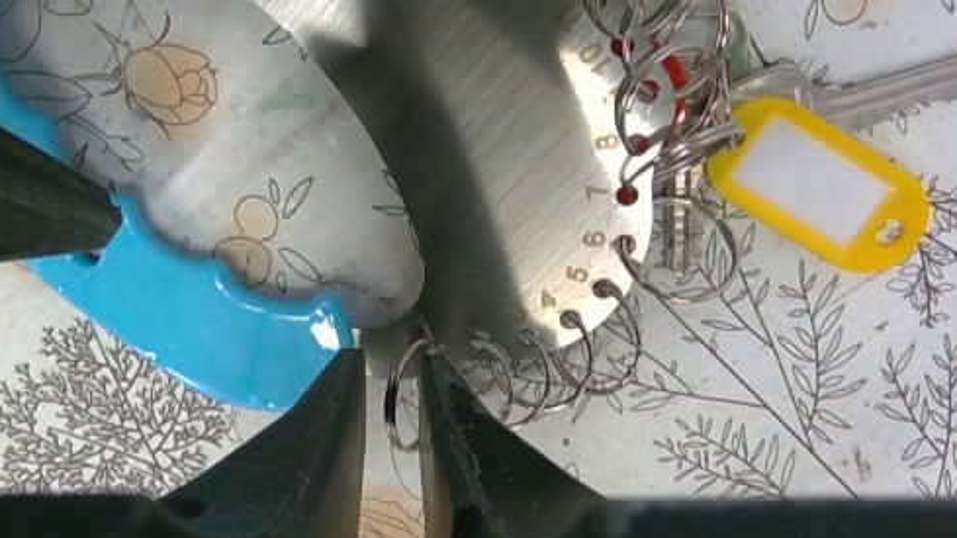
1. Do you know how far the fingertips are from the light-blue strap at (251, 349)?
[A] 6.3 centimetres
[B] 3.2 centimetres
B
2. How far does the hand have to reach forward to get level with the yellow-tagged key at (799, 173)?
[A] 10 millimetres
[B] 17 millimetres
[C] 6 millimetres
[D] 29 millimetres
D
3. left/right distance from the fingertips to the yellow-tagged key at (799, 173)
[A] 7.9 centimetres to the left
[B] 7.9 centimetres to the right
B
